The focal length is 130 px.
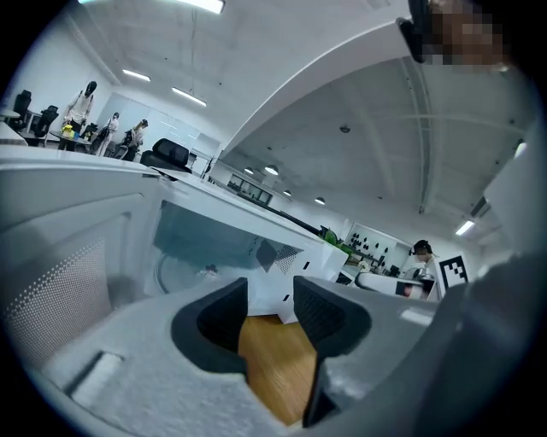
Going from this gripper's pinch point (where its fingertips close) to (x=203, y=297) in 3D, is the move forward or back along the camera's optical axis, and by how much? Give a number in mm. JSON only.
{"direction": "back", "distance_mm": 51}

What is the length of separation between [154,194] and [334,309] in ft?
0.646

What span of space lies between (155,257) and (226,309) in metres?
0.280

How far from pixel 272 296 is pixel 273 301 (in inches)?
0.61

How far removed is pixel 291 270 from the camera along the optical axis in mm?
286

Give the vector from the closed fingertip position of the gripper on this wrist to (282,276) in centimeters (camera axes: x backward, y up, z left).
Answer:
(-19.0, -9.3, -1.5)

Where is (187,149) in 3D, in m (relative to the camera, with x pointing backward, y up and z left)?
(-0.997, 0.630, 0.799)

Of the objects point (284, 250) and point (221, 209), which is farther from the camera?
point (284, 250)

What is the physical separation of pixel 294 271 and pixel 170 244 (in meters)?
0.344

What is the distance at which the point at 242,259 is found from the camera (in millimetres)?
468

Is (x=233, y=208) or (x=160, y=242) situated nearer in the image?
(x=233, y=208)

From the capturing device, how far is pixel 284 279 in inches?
11.47

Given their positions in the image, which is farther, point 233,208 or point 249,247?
point 249,247

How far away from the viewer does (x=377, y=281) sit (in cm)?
16.0

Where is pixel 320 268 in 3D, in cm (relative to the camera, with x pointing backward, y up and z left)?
(-28.2, -12.2, -11.1)

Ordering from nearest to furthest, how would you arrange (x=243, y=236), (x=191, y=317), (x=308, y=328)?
(x=191, y=317) → (x=308, y=328) → (x=243, y=236)

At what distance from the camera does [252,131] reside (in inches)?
86.35

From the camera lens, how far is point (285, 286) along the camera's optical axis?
0.292m

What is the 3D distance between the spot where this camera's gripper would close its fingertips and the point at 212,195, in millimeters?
134

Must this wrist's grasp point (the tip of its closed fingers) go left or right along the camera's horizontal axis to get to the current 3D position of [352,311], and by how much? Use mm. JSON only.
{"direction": "right", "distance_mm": 29}

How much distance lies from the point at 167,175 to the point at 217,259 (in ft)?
1.041

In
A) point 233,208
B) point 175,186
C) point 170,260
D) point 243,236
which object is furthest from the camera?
point 243,236

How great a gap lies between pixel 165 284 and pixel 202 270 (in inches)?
4.47

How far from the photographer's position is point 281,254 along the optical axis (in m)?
0.338

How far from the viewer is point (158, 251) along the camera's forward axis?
0.239 m

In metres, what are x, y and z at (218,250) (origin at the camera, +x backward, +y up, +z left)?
(-0.434, -0.121, 0.196)

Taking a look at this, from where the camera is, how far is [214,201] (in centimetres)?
16.9
